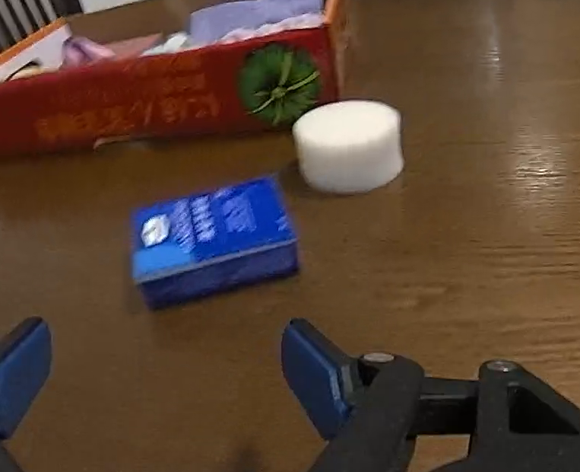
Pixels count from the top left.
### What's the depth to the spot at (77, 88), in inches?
About 14.9in.

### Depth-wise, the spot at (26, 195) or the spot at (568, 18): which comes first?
The spot at (26, 195) is closer.

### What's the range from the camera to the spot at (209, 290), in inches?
About 10.0in.

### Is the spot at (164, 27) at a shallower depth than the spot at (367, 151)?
no

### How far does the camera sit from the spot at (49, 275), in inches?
11.2in, roughly.

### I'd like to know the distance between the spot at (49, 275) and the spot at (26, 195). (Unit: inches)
Around 4.5in, point to point.

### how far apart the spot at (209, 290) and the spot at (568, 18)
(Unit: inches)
Roughly 18.7in.

